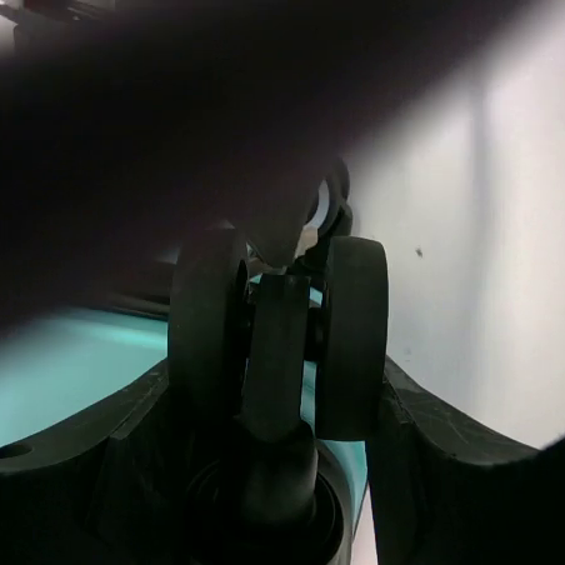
- How wide should I open the fingers to get around the black wheel located at (x=355, y=309)?
- 0.6 in.
- How long is the black wheel located at (x=355, y=309) physically?
- 2.0 in.
